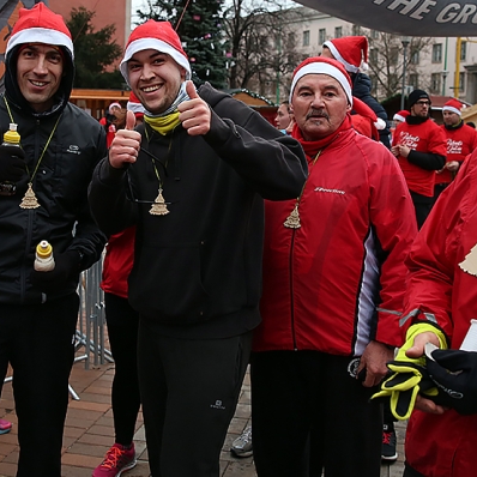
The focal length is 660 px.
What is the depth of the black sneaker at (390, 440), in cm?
383.2
